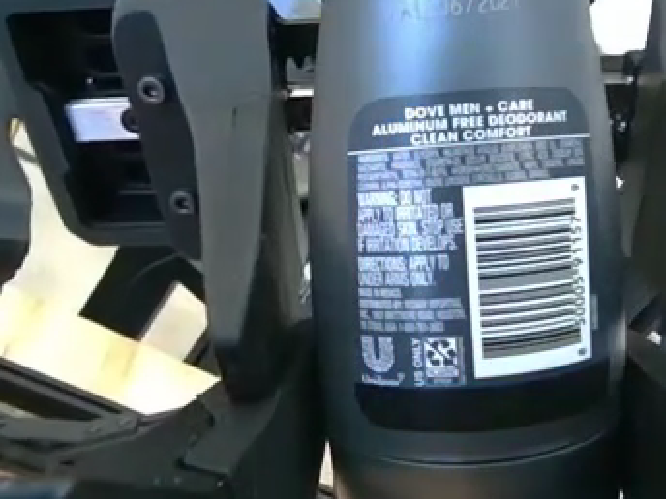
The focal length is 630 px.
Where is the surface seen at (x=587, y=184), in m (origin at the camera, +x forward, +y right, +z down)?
(0.081, 0.034, -0.009)

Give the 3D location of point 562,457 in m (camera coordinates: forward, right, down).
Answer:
(0.082, 0.031, 0.028)

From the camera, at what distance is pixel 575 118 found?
80mm

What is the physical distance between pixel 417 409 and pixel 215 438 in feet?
0.092

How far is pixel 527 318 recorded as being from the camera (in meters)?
0.080

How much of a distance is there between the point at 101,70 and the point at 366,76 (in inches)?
3.36

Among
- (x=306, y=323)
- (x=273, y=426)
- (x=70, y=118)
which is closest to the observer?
(x=273, y=426)

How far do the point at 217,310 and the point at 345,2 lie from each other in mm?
45

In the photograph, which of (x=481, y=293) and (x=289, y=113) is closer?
(x=481, y=293)

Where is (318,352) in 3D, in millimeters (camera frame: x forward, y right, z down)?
(94, -2, 15)

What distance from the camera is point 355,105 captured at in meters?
0.085

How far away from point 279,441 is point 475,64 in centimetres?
5.3

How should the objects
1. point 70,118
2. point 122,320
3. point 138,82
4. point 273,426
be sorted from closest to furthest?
point 273,426
point 138,82
point 70,118
point 122,320

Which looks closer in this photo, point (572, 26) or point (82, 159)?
point (572, 26)

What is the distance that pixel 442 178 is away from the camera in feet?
0.262

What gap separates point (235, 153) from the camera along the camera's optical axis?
9.8 cm

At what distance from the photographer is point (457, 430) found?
0.082 meters

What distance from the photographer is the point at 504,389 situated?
0.081 m

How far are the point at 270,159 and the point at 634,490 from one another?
0.238 ft

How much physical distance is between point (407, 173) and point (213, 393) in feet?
0.121

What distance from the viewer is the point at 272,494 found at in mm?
76

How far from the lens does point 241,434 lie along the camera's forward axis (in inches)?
2.73

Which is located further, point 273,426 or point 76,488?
point 273,426
